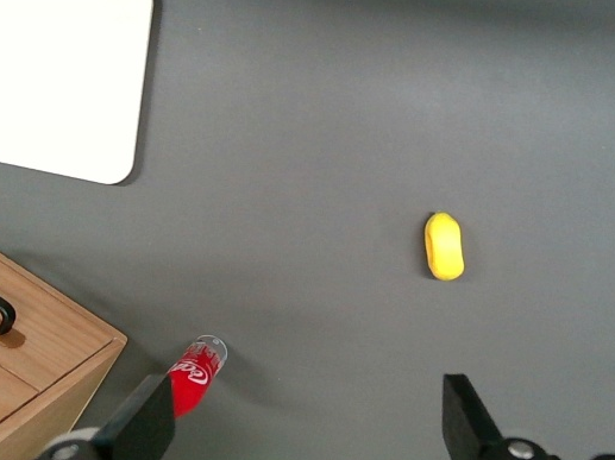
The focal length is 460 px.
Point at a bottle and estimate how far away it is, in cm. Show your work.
Location: (192, 375)
Endpoints: (176, 363), (208, 385)
Apparent size = √((208 - 176)² + (385 - 363)²) = 39 px
True size ≈ 4.8 cm
Depth = focal length × true size / apparent size = 460 × 4.8 / 39 = 56.6 cm
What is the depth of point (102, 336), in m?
0.613
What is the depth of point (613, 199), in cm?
58.4
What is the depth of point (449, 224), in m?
0.559
